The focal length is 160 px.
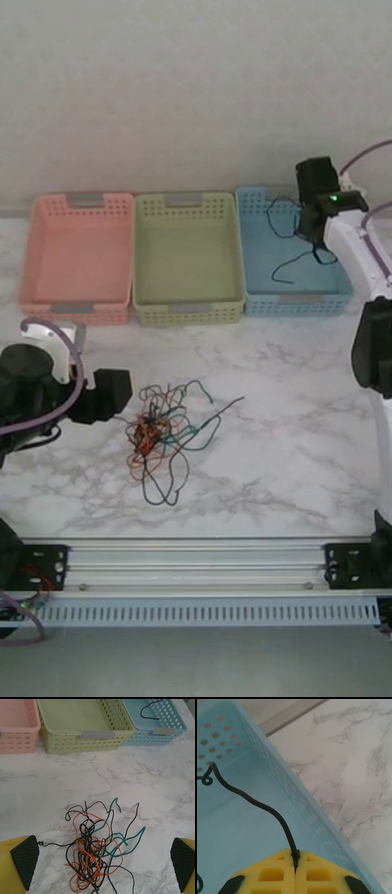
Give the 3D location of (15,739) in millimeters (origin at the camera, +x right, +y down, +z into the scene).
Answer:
(-150, -103, 292)

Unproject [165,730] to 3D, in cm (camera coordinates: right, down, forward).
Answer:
(18.2, -17.8, 41.7)

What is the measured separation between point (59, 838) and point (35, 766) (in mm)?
162

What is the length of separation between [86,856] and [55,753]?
0.772 feet

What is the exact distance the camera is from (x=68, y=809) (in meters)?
0.33

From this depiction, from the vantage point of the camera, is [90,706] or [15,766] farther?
[90,706]

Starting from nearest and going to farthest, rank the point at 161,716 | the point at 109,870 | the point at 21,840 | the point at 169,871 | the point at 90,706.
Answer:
the point at 21,840 < the point at 109,870 < the point at 169,871 < the point at 90,706 < the point at 161,716

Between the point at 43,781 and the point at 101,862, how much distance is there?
20.1 centimetres

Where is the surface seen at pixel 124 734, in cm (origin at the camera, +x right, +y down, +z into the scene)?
(6.2, -14.2, 35.7)

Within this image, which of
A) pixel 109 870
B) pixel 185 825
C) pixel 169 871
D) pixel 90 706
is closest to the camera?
pixel 109 870

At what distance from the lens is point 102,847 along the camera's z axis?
1.016 feet

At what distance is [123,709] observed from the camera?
392mm

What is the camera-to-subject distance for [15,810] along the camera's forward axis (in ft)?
0.98

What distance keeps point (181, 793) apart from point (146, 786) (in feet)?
0.41

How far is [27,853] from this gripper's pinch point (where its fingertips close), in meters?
0.04

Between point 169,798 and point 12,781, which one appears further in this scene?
point 169,798

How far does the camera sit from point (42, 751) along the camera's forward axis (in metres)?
0.36

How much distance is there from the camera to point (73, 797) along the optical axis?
0.35 m

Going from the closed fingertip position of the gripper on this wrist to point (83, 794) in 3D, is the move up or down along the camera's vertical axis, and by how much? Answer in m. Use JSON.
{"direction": "up", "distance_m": 0.034}

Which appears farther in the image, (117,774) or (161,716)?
(161,716)

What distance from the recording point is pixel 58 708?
0.42m

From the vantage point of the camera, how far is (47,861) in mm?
283

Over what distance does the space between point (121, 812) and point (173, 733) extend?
0.28 meters

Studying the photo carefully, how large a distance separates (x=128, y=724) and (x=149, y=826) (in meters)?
0.26

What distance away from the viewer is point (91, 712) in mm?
460

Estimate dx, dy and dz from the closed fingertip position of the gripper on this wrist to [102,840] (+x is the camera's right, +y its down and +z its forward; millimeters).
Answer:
(5, 59, 225)

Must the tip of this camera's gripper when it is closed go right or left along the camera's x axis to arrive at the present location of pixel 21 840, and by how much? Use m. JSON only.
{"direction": "left", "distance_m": 0.044}
